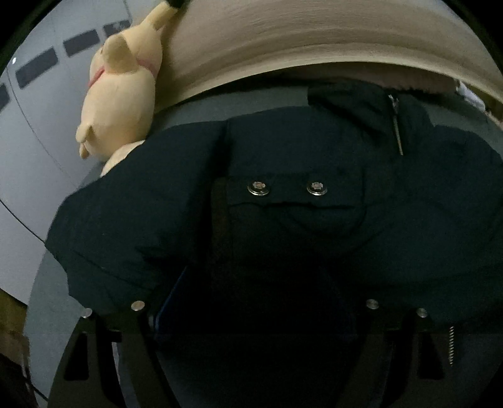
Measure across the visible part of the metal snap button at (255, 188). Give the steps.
Physical span ≈ 1.3 cm
Edge pixels: (247, 188), (268, 188)
Span in pixels = 268 - 247 = 21 px
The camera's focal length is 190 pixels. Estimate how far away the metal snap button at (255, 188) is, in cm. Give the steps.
Distance = focal length · physical span / span in pixels = 190 · 1.3 / 21 = 11.8 cm
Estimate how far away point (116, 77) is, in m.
0.180
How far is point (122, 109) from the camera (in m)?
0.199
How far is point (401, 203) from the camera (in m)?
0.111
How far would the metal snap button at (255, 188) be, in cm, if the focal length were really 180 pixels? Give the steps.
Distance = focal length · physical span / span in pixels = 180 · 1.3 / 21 = 11.1 cm
